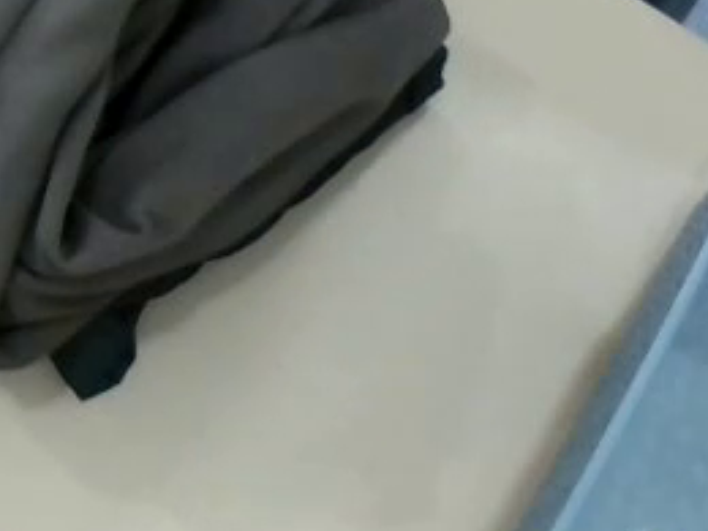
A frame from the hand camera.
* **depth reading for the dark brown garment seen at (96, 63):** 0.320 metres
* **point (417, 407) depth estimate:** 0.444 metres
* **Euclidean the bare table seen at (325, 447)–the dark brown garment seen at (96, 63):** 0.199 metres
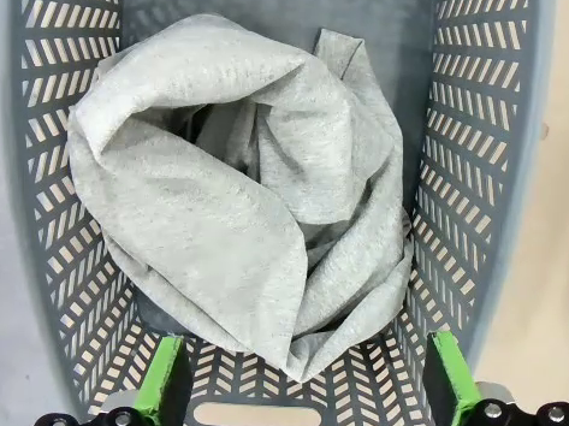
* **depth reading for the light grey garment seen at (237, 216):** 0.215 metres
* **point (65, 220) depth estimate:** 0.210 metres
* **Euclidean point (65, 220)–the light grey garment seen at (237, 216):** 0.092 metres
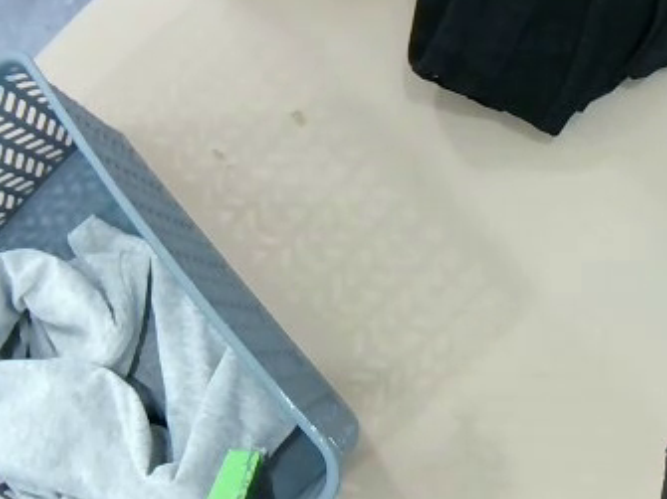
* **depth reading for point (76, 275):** 0.412 metres
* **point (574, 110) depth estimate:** 0.410 metres
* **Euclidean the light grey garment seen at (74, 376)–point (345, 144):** 0.222 metres
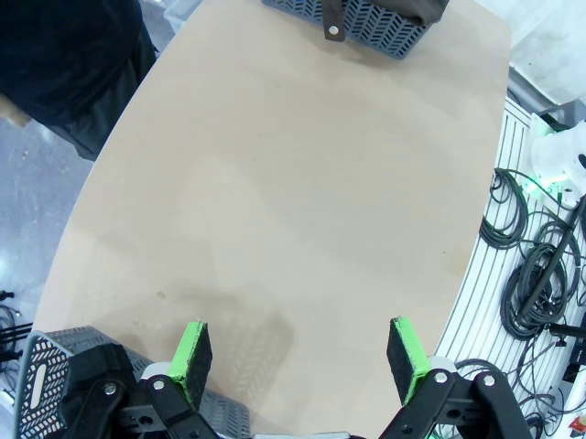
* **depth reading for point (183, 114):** 0.465 metres
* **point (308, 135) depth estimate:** 0.478 metres
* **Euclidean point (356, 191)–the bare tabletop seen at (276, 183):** 0.117 metres
